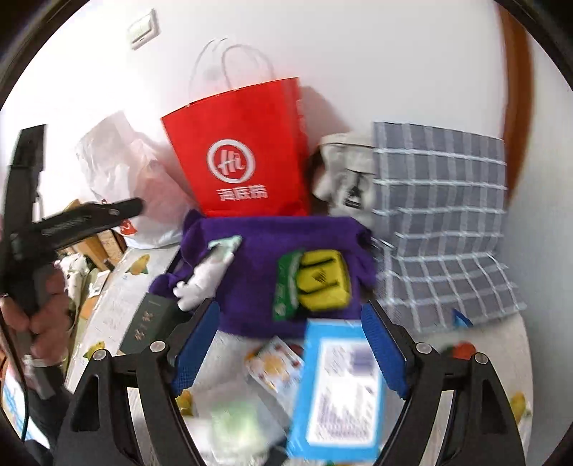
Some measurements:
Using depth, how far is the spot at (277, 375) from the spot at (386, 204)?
271 mm.

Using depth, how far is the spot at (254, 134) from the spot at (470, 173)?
348 mm.

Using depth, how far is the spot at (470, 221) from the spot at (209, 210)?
502 mm.

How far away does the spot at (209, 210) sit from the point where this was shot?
443 mm.

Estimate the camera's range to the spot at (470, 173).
249 mm.

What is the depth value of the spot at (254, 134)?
308 mm.

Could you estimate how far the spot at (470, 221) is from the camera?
277 mm.

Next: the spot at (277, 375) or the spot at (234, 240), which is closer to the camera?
The spot at (277, 375).

